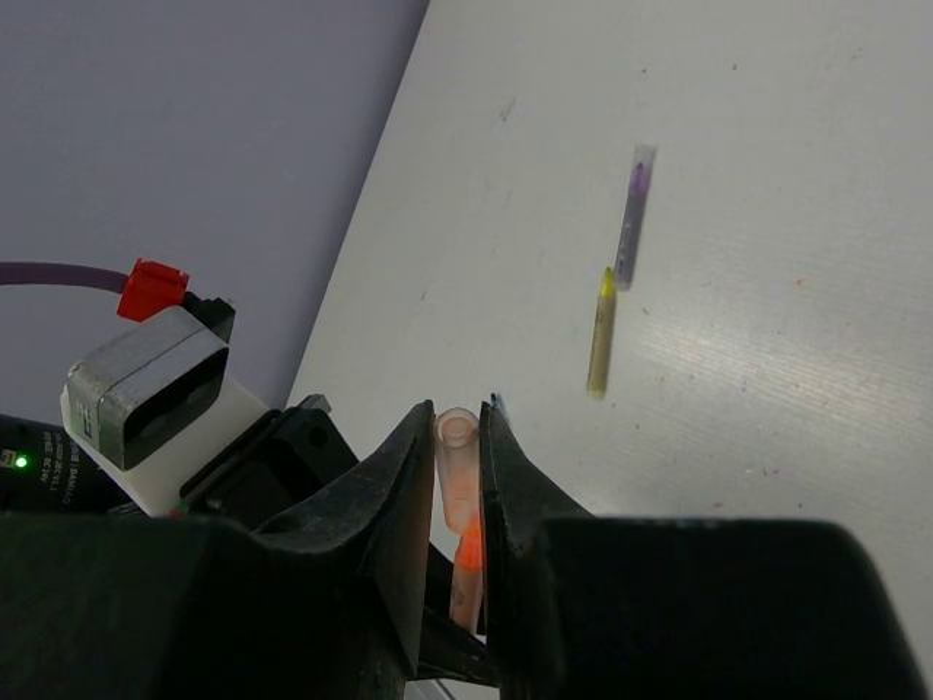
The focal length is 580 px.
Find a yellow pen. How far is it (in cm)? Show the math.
Pixel: (598, 378)
Endpoints: (595, 397), (611, 268)
Size in the image = sqrt((611 - 595)^2 + (397 - 268)^2) = 130 px
Physical size: about 10.4 cm
Depth = focal length * physical size / size in the image = 580 * 10.4 / 130 = 46.4 cm
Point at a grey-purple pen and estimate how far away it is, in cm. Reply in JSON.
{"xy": [643, 164], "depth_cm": 46.7}
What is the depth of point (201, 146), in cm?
68.1
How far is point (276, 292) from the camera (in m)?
0.78
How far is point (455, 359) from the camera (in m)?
0.58
